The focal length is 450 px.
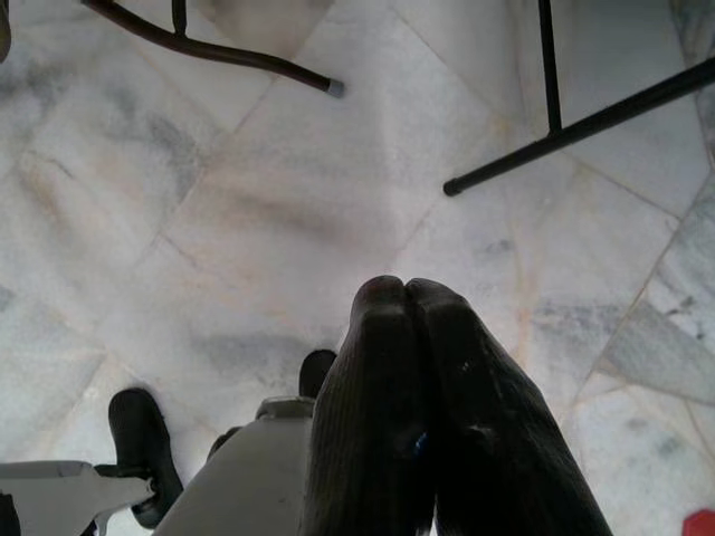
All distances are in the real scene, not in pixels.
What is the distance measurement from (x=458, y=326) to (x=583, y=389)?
0.67 m

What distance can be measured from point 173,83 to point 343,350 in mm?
769

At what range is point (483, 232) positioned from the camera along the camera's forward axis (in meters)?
0.67

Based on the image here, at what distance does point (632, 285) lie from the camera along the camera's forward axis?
65.6 cm

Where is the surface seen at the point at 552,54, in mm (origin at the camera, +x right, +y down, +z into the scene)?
(229, -248, 526)

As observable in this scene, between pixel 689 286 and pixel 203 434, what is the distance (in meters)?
0.73

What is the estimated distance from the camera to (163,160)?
0.70m

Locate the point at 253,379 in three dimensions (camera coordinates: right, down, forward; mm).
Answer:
(-151, 164, 646)

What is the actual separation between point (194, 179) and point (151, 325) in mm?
230

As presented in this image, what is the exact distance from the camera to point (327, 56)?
71.4 cm

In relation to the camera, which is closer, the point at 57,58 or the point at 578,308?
the point at 578,308

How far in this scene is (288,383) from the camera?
0.64 metres

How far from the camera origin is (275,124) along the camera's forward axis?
69.9 cm

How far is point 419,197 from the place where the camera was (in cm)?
67.7

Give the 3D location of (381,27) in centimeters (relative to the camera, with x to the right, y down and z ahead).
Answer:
(3.8, -38.1, 71.8)

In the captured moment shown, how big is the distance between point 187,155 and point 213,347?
11.76 inches

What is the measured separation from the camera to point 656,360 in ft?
2.11

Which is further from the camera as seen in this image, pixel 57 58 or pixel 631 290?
pixel 57 58

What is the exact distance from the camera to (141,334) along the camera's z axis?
26.01 inches

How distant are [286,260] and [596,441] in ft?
1.68
